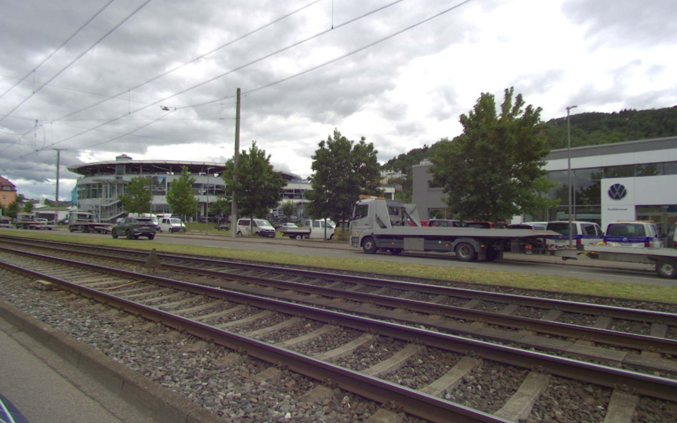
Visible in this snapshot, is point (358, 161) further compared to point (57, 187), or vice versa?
point (57, 187)

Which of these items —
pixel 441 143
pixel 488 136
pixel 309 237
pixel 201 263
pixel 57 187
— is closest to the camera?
pixel 201 263

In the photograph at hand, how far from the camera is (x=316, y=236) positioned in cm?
3671

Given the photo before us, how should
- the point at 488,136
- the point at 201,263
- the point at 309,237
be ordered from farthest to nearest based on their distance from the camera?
the point at 309,237, the point at 488,136, the point at 201,263

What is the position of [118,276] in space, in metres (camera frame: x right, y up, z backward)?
(-5.58, -1.61, -10.40)

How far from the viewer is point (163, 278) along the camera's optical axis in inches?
413

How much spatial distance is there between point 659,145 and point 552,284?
81.4 feet

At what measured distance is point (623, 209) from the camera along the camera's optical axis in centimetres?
2772

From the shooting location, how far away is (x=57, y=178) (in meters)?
72.1

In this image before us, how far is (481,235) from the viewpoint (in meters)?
15.1

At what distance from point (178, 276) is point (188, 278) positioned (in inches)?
11.4

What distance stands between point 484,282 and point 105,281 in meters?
8.79

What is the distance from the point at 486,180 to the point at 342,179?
42.8 ft

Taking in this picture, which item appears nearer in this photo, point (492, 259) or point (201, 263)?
point (201, 263)

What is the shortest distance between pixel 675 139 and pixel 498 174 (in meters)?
15.5

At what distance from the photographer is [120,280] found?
10.1 m

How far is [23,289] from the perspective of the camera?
8826 mm

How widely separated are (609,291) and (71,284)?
11.6 m

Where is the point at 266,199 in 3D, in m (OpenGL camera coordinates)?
(-6.31, 1.06, -36.11)

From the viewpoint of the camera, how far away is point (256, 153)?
3713cm

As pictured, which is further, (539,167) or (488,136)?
(539,167)

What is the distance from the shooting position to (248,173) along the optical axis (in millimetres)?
34961

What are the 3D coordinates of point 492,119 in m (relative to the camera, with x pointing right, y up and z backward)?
(7.91, 4.63, -21.30)
